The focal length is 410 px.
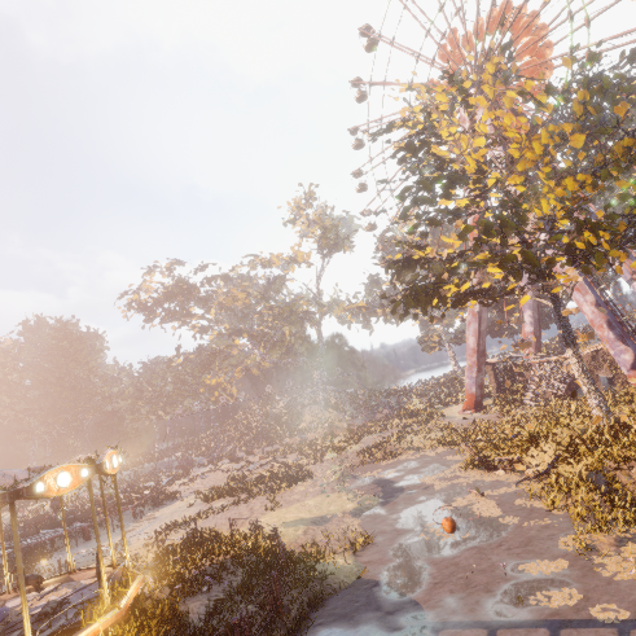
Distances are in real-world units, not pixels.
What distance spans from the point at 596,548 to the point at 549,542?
1372mm

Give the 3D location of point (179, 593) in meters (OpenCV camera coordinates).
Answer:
(-4.31, 8.63, 13.04)

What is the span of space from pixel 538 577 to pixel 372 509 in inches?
363

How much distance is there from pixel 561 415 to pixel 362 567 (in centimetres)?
1658

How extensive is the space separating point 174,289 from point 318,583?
47.2 m

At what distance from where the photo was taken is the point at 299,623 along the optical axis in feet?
35.8

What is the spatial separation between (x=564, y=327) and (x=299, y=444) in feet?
101

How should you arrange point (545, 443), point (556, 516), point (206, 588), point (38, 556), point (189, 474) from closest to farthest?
point (206, 588) < point (556, 516) < point (545, 443) < point (38, 556) < point (189, 474)

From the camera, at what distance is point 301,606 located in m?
11.6

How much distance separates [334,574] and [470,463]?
11458mm

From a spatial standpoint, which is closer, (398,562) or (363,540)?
(398,562)

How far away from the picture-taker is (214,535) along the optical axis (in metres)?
18.4

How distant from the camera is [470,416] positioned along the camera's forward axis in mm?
34842

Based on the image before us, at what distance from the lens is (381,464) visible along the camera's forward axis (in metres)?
27.1

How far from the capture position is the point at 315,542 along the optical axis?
51.6 feet

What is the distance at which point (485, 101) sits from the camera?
16.0 metres

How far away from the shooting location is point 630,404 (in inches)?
924

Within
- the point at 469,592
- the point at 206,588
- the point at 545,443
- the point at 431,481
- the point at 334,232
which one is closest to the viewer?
the point at 469,592

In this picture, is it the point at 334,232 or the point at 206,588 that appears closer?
the point at 206,588

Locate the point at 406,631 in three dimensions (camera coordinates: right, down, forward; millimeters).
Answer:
(2078, 7342, 9576)

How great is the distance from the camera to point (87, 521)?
27.8 m

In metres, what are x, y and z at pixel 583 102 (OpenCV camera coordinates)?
(10.40, -8.39, 15.91)

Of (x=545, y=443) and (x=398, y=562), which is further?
(x=545, y=443)
